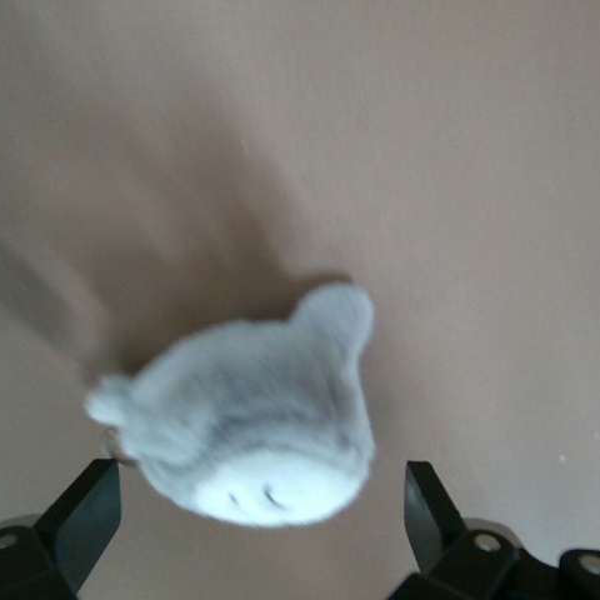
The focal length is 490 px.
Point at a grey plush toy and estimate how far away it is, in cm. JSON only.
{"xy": [243, 424], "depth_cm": 17.9}
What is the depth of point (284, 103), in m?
0.171
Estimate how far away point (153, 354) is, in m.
0.205
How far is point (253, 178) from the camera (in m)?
0.181
